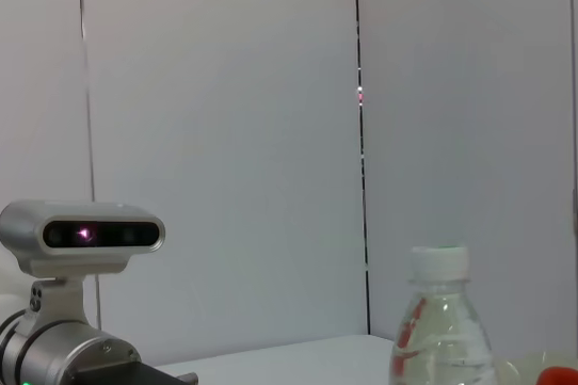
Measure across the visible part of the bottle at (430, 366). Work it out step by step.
Physical size ≈ 5.4 cm
Edges: (390, 366), (493, 366)
Size in pixels = 493 − 390 = 103 px
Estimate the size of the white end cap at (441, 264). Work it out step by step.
Physical size ≈ 3.0 cm
Edges: (412, 265), (468, 264)
Size in pixels = √((468 − 412)² + (265 − 264)²) = 56 px
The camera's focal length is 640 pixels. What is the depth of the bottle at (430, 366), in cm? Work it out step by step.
Depth = focal length × physical size / size in pixels = 640 × 5.4 / 103 = 33.6 cm
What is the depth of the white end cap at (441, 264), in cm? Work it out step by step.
Depth = focal length × physical size / size in pixels = 640 × 3.0 / 56 = 34.3 cm
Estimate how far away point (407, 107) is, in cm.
89.7
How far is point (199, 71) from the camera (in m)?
0.882
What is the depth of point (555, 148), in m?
0.680
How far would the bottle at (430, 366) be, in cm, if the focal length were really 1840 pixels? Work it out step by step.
Depth = focal length × physical size / size in pixels = 1840 × 5.4 / 103 = 96.5 cm
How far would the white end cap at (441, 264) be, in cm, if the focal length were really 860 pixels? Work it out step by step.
Depth = focal length × physical size / size in pixels = 860 × 3.0 / 56 = 46.1 cm
